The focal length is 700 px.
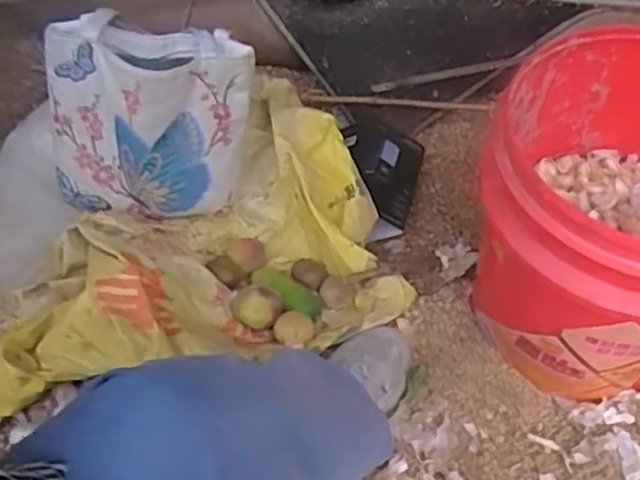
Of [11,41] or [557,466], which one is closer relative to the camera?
[557,466]

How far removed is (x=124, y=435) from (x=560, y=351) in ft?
1.615

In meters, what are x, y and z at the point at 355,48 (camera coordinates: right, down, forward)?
(0.064, -0.339, 1.222)

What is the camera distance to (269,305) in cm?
85.7

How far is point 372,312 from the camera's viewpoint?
0.896 metres

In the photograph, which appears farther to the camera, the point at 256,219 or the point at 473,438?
the point at 256,219

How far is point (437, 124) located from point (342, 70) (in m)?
0.202

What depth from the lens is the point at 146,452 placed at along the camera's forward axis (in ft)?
1.344

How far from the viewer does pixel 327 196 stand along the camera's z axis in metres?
0.951

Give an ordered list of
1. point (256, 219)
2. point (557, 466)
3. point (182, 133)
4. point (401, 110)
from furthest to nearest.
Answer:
1. point (401, 110)
2. point (256, 219)
3. point (182, 133)
4. point (557, 466)

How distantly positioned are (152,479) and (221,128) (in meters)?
0.551

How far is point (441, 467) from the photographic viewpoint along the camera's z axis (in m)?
0.790

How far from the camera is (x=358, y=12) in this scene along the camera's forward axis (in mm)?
1170

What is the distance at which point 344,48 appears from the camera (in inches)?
48.20

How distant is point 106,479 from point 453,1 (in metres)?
0.940

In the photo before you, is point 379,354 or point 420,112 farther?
point 420,112

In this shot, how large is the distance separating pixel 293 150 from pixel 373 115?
0.246 meters

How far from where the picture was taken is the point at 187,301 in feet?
2.796

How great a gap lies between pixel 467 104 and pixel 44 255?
0.693m

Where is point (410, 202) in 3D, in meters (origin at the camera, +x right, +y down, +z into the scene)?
(0.133, -0.056, 1.013)

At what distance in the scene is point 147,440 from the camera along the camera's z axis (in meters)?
0.412

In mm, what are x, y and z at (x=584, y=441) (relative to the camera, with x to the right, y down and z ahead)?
(306, 232, 793)

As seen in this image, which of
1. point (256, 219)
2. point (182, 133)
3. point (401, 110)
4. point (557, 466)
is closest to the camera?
point (557, 466)
